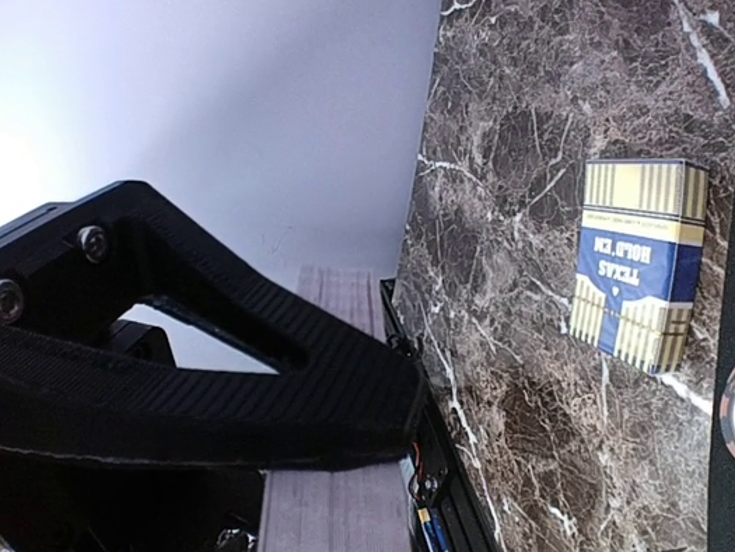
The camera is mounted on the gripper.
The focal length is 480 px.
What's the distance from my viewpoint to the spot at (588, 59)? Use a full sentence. Relative to the camera, the spot at (588, 59) sits at a depth of 24.0 cm.
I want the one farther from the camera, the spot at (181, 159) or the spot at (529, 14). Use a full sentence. From the camera's viewpoint, the farther of the spot at (181, 159) and the spot at (529, 14) is the spot at (181, 159).
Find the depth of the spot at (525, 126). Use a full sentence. The camera is separated from the spot at (525, 126) by 31.1 cm.
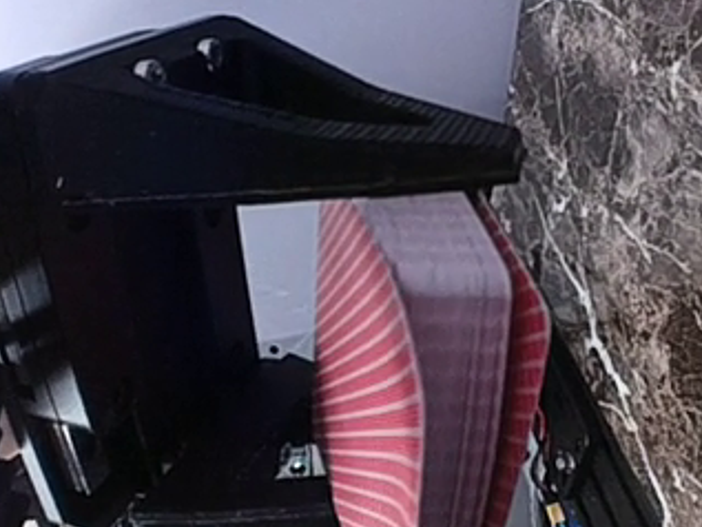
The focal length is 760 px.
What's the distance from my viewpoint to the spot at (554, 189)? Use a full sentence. Relative to the camera, the spot at (554, 189) sits at a depth of 49.8 cm.
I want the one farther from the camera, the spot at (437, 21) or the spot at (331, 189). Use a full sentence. From the camera's viewpoint, the farther of the spot at (437, 21) and the spot at (331, 189) is the spot at (437, 21).
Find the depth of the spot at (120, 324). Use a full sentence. The camera is separated from the spot at (120, 324) by 14.3 cm.
